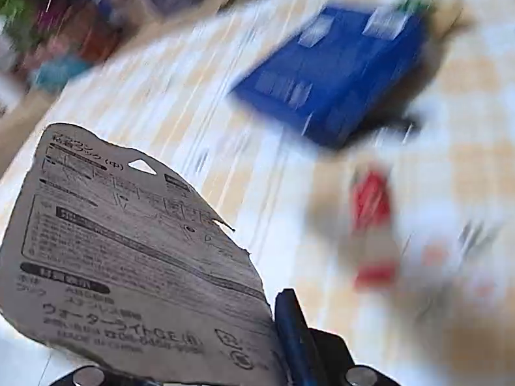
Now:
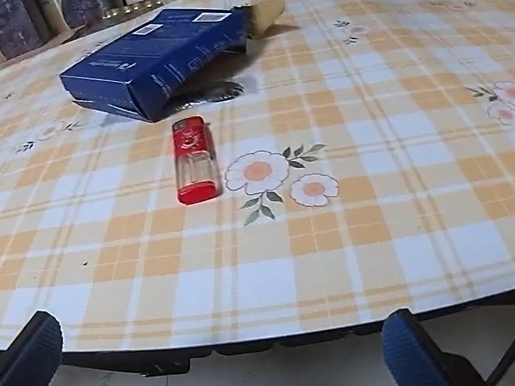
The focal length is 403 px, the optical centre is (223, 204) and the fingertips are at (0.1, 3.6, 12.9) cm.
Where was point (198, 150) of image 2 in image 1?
[378, 219]
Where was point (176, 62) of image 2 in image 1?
[354, 95]
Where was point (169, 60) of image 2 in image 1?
[347, 92]
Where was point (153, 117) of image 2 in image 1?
[331, 156]
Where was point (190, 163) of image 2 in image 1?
[370, 235]
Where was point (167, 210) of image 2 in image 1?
[344, 292]
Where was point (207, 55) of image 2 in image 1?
[386, 86]
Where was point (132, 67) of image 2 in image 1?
[307, 93]
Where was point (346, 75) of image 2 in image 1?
out of view
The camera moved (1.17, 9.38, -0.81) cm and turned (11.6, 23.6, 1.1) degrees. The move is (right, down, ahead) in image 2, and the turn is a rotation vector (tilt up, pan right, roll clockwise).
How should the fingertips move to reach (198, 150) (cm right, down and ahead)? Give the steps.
In image 1: (378, 219)
Lens distortion: small
Without the rotation = (378, 219) rotated by (-11.6, -23.6, -1.1) degrees = (207, 298)
Shift in y = 298 − 150 = 148 px
Pixels from centre = 298 − 204 = 94 px
Depth = (focal length × move down − pixels from centre × move ahead) / shift = (403 × 9.38 − 94 × (-0.81)) / 148 = (3780.14 − (-76.14)) / 148 = 3856.28 / 148 = 26.1 cm
Right of the camera = (x − centre x) × depth / focal length = (198 − 223) × 26.1 / 403 = -1.6 cm
Down from the camera = (y − centre y) × depth / focal length = (150 − 204) × 26.1 / 403 = -3.5 cm
Offset = (right, down, depth) − fingertips = (-1.6, -3.5, 26.1) − (0.1, 3.6, 12.9) = (-1.7, -7.1, 13.2) cm
If I closed now, would that point be between the fingertips? no
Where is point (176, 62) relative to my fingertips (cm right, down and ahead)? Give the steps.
In image 1: (354, 95)
Lens distortion: large, but it mostly cancels out here
Without the rotation = (354, 95) rotated by (-11.6, -23.6, -1.1) degrees = (180, 182)
Shift in y = 182 − 62 = 120 px
Pixels from centre = 182 − 204 = -22 px
Depth = (focal length × move down − pixels from centre × move ahead) / shift = (403 × 9.38 − (-22) × (-0.81)) / 120 = (3780.14 − 17.82) / 120 = 3762.32 / 120 = 31.4 cm
Right of the camera ≈ -3.9 cm
Down from the camera ≈ -11.5 cm
Offset = (right, down, depth) − fingertips = (-3.9, -11.5, 31.4) − (0.1, 3.6, 12.9) = (-4.0, -15.1, 18.5) cm
If I closed now, would that point be between the fingertips? no
